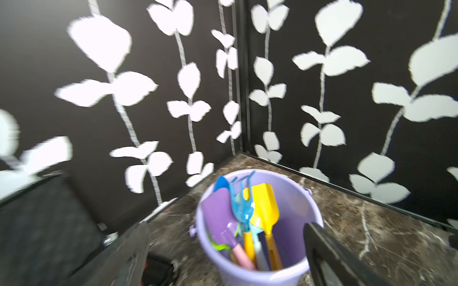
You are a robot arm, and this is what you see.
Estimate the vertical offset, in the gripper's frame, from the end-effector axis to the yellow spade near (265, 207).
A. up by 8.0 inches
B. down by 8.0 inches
B.
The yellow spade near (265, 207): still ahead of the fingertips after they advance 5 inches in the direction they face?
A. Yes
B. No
A.
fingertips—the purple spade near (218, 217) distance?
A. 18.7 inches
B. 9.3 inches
B.
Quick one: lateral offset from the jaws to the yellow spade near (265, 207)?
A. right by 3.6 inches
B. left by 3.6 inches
A.
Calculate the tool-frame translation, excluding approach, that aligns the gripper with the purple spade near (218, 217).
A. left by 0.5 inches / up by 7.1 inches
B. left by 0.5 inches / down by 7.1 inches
B.
